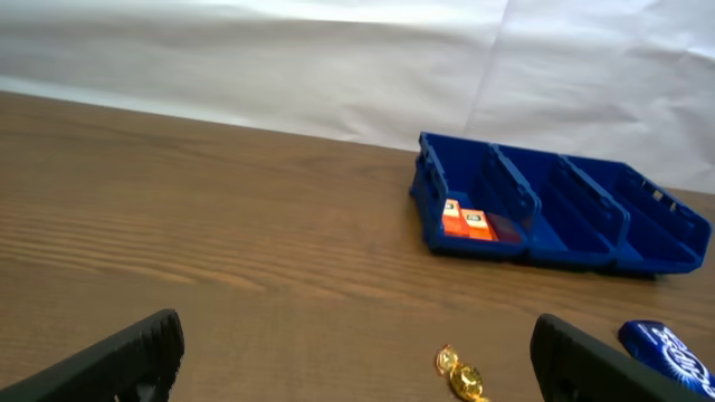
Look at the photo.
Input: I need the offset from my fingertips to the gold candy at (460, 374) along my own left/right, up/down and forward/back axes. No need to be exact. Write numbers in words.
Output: Seven centimetres to the right; sixteen centimetres down; eleven centimetres forward
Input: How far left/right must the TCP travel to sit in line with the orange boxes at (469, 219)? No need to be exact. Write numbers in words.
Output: Eleven centimetres to the right
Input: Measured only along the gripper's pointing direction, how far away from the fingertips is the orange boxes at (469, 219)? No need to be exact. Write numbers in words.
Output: Twenty-nine centimetres
